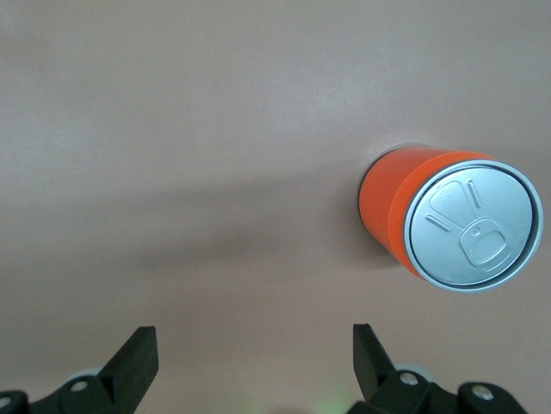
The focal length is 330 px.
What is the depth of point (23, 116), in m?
0.571
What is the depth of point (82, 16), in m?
0.536
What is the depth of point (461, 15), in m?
0.529
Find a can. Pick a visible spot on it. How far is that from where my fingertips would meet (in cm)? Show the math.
Where the fingertips would meet: pixel (255, 329), depth ≈ 16.4 cm
Can: pixel (458, 215), depth ≈ 39.2 cm
Forward = object depth − fingertip depth = 39.2 − 16.4 = 22.8 cm
Right of the fingertips ≈ 22.5 cm
Down from the fingertips ≈ -5.2 cm
Total distance = √(forward² + right² + down²) = √(22.8² + 22.5² + (-5.2)²) = 32.5 cm
